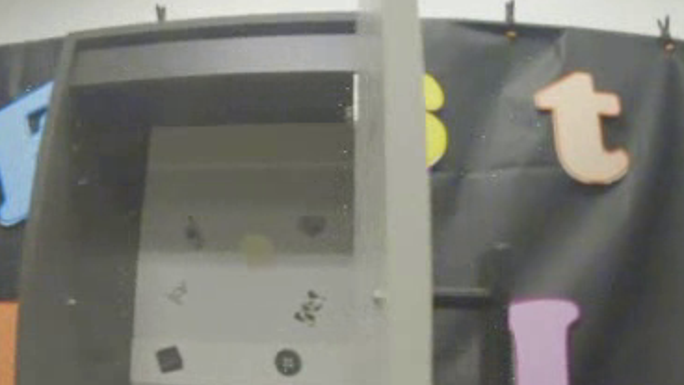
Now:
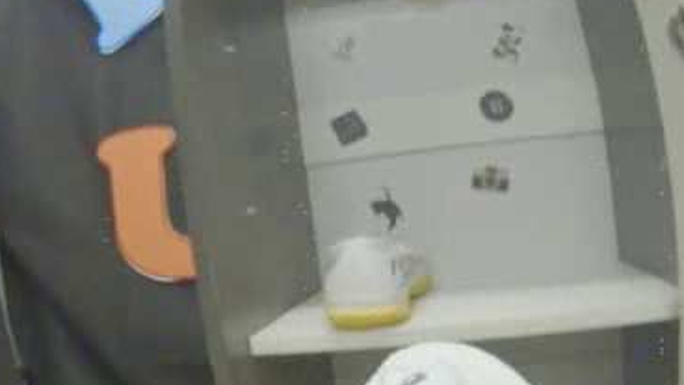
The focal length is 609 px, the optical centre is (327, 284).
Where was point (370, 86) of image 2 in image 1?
[192, 328]
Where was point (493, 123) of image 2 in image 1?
[283, 376]
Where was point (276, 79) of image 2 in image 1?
[117, 307]
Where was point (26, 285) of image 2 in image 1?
out of view
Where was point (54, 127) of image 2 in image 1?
out of view
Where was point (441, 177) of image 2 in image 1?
out of view
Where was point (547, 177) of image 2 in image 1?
out of view
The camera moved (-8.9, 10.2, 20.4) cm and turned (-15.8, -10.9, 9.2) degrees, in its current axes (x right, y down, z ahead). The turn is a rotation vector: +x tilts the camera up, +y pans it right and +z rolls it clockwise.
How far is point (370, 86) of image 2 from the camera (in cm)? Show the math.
Same point in image 1: (192, 328)
Lens distortion: too large to triangulate
Estimated depth ≈ 66.0 cm
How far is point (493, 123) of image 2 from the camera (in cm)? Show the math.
Same point in image 1: (283, 376)
Lens distortion: too large to triangulate
Estimated depth ≈ 63.6 cm
